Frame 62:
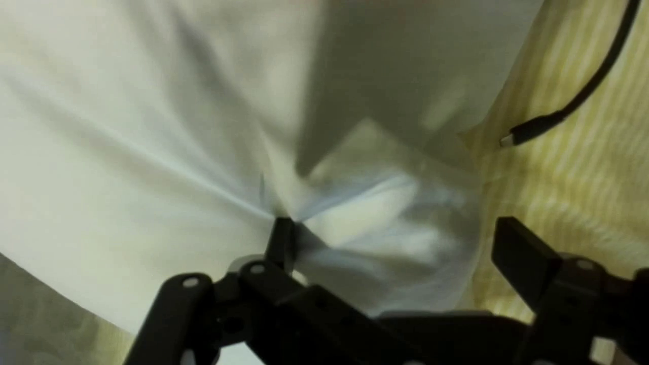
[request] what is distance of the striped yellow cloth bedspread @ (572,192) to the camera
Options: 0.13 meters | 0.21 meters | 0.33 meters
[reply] 0.21 meters
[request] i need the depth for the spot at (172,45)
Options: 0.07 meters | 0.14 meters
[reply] 0.14 meters
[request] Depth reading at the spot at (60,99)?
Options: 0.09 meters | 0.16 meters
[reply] 0.16 meters
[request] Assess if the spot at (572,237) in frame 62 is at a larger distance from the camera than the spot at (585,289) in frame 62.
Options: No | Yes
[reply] Yes
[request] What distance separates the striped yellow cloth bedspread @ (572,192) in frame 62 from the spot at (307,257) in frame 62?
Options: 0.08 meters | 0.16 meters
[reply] 0.16 meters
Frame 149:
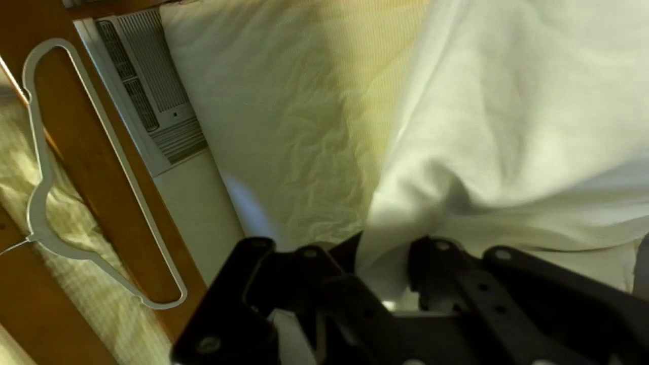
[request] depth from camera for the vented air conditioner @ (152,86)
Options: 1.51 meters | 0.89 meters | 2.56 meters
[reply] 1.51 meters
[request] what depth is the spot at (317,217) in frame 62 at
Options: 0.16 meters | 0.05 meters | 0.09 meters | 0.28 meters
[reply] 0.16 meters
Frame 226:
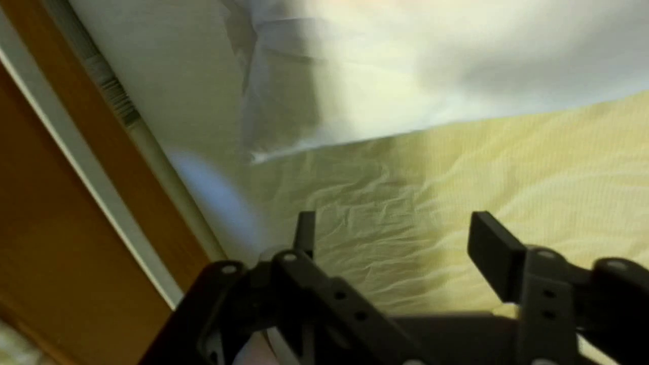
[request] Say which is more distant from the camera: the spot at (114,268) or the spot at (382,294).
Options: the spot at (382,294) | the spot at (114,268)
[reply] the spot at (382,294)
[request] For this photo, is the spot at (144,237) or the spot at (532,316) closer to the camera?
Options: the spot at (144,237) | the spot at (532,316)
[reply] the spot at (532,316)
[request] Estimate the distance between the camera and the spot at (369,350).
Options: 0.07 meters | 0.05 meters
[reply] 0.07 meters
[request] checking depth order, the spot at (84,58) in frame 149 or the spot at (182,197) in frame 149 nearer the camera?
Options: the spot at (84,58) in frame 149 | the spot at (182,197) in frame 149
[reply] the spot at (84,58) in frame 149
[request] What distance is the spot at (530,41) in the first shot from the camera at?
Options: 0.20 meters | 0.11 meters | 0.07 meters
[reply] 0.20 meters
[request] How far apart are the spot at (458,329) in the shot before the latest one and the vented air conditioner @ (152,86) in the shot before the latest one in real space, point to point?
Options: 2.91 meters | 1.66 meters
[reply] 1.66 meters
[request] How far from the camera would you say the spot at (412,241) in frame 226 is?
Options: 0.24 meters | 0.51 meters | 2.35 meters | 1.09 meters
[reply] 1.09 meters
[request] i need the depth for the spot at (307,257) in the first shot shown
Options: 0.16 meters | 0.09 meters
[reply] 0.16 meters
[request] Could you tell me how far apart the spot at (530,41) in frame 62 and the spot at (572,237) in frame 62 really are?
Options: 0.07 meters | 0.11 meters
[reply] 0.11 meters
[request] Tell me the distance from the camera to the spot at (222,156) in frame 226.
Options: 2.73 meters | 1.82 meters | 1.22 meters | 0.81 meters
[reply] 1.22 meters
